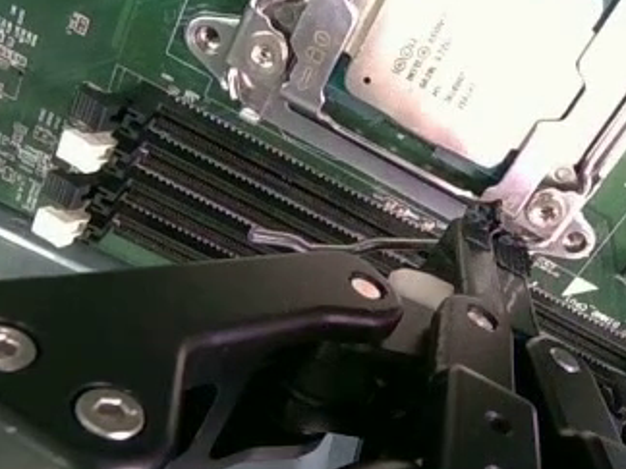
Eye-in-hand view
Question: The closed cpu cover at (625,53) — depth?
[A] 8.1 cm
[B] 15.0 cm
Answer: B

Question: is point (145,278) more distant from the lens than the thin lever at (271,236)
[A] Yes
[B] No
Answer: B

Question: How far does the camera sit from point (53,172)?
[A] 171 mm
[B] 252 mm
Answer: A

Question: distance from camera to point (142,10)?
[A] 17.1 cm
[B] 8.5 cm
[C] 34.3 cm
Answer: A

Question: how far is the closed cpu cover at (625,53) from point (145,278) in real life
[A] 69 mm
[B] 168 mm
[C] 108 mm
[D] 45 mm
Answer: C

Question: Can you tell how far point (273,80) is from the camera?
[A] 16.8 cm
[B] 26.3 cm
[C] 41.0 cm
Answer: A

